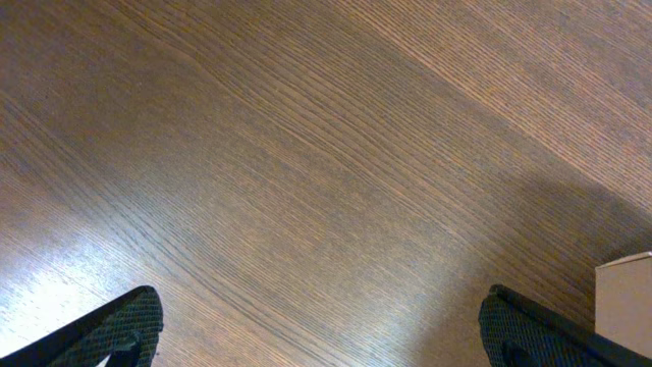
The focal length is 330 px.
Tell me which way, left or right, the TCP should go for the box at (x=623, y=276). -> right
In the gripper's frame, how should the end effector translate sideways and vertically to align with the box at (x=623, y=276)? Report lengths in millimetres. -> right: 217 mm, then down: 93 mm
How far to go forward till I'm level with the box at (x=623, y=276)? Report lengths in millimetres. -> around 115 mm
